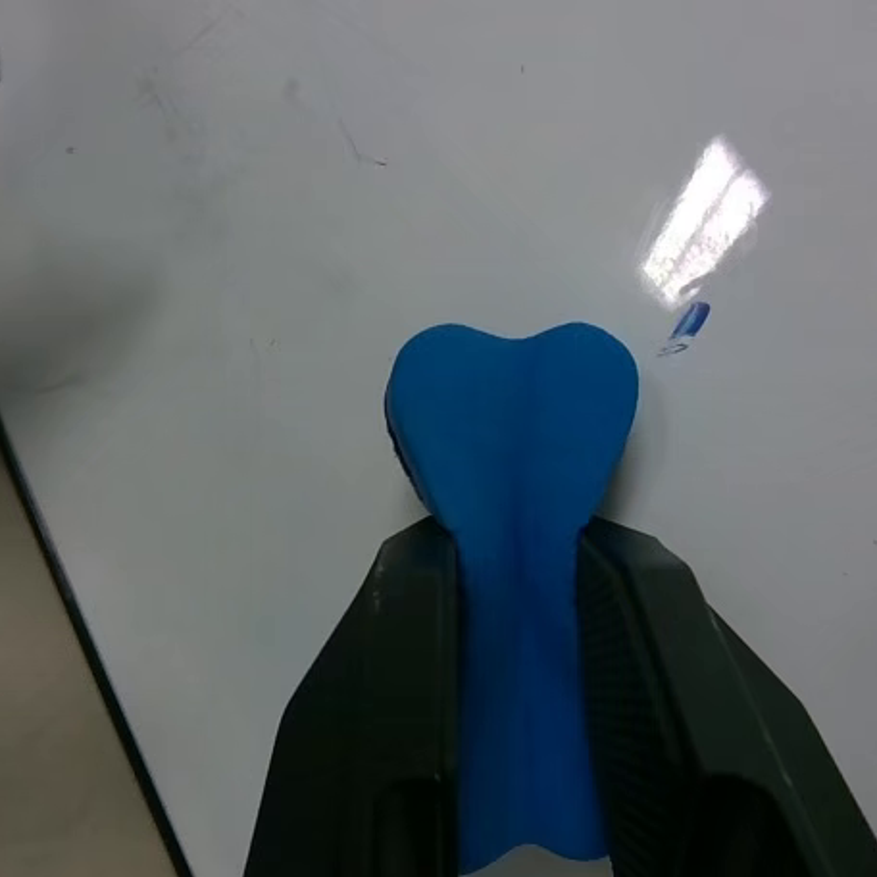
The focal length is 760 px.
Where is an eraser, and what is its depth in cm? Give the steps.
Position in the image: (510, 435)
Endpoints: (510, 340), (518, 846)
Size in pixels = √((518 - 510)² + (846 - 340)²) = 506 px
Physical size ≈ 6.3 cm
Distance = focal length · physical size / size in pixels = 760 · 6.3 / 506 = 9.5 cm
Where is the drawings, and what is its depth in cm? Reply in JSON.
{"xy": [687, 325], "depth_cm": 11.3}
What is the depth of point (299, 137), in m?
0.143
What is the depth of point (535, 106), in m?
0.124
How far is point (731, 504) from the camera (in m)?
0.109
